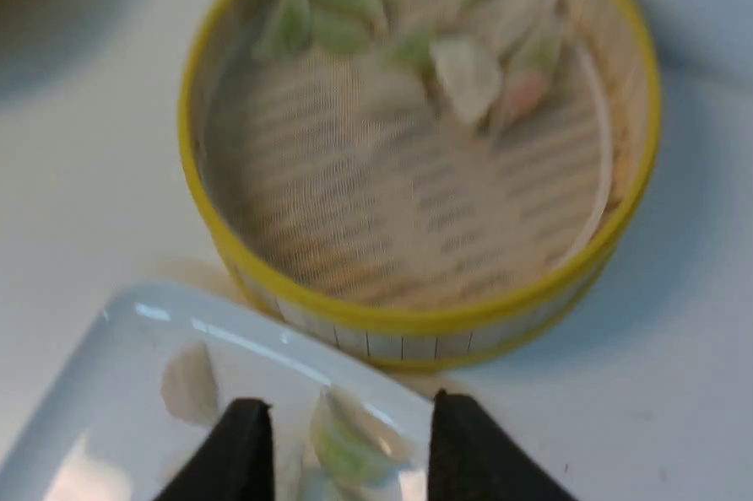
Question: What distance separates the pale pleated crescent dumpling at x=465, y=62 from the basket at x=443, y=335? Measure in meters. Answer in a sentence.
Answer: The pale pleated crescent dumpling at x=465, y=62 and the basket at x=443, y=335 are 0.168 m apart.

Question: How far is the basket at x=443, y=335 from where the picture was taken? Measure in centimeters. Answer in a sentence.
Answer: The basket at x=443, y=335 has a depth from the camera of 39.7 cm.

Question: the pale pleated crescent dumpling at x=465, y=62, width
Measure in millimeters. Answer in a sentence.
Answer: The pale pleated crescent dumpling at x=465, y=62 is approximately 37 mm in width.

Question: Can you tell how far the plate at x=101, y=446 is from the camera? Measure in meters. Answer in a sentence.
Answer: The plate at x=101, y=446 lies at roughly 0.435 m from the camera.

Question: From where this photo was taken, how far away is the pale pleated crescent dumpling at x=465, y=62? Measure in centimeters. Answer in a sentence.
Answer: From the lens, the pale pleated crescent dumpling at x=465, y=62 is about 45.5 cm away.

